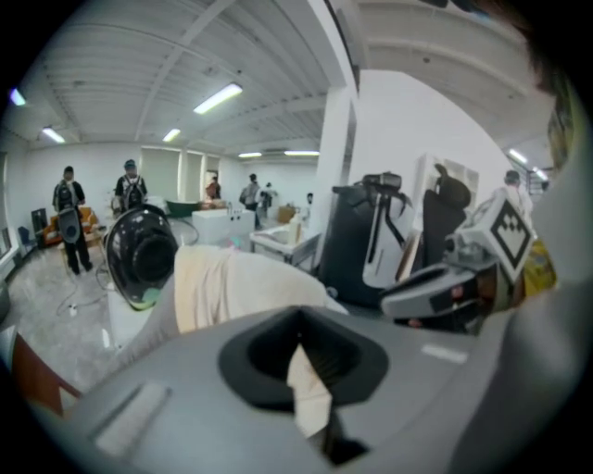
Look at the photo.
(1) Find the distance between the point at (392, 240) and the camera. [m]
Solution: 1.00 meters.
(2) How far does the point at (208, 155) sit from the point at (317, 230) in m?
Solution: 5.97 meters.
(3) How far from the camera would you say the point at (257, 264) is in m?
Solution: 0.22 meters.
(4) How far away from the viewer does the point at (208, 155) sit in m?
Solution: 4.70 meters.
(5) Tell me the distance from the viewpoint to the point at (317, 230). [m]
Solution: 1.68 meters.
